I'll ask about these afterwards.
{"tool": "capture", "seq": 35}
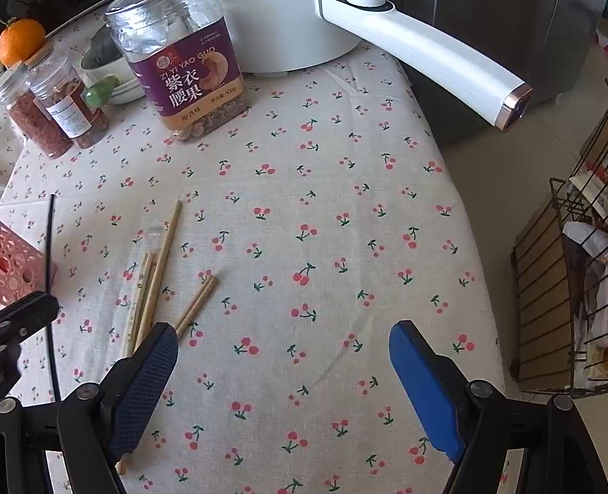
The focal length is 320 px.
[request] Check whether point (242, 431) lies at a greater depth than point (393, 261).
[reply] nope
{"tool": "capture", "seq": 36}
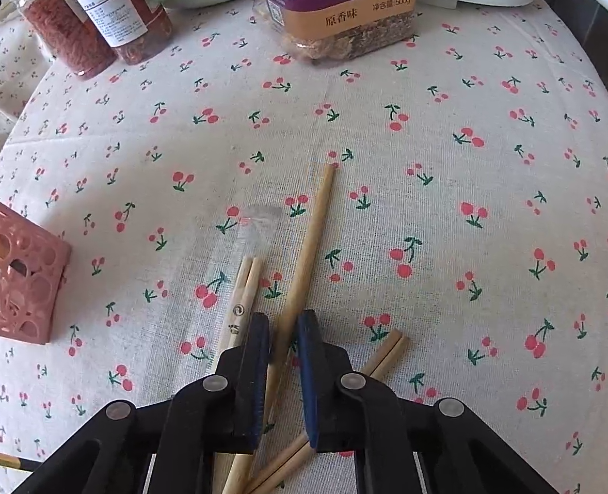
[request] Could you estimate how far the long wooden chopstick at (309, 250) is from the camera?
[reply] 135 mm
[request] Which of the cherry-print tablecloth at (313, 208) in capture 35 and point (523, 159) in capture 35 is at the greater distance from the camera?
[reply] point (523, 159) in capture 35
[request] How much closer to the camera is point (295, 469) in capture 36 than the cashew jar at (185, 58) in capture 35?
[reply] 121 mm
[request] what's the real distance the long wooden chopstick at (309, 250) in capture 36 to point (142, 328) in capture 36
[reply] 89 mm
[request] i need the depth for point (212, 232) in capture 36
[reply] 148 mm
